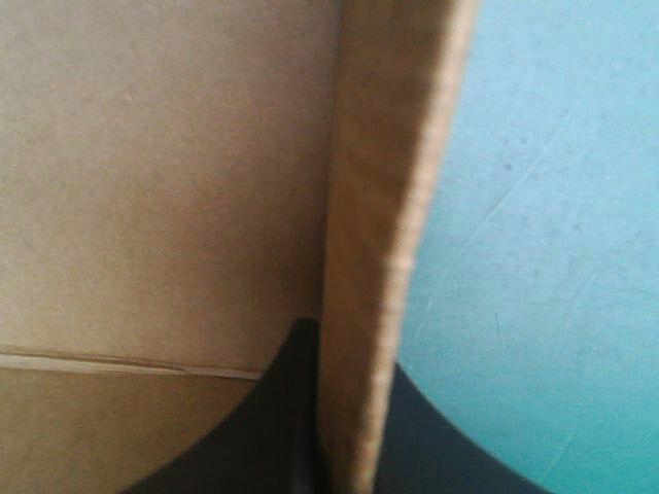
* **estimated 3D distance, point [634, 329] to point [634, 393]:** 2.5 centimeters.
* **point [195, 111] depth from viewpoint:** 15.6 centimeters.
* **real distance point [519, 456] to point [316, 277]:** 10.2 centimeters.
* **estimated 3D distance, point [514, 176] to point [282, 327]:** 9.1 centimeters.
